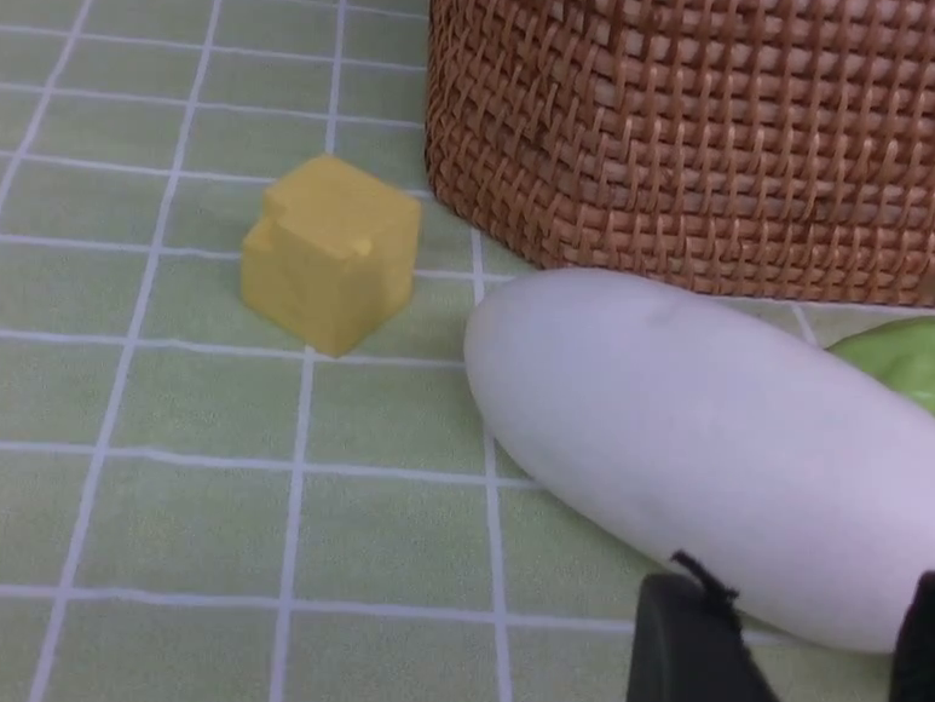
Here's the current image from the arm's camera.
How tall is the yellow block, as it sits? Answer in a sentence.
Its top is 3.7 cm up.

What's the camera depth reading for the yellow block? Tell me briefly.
26.7 cm, roughly.

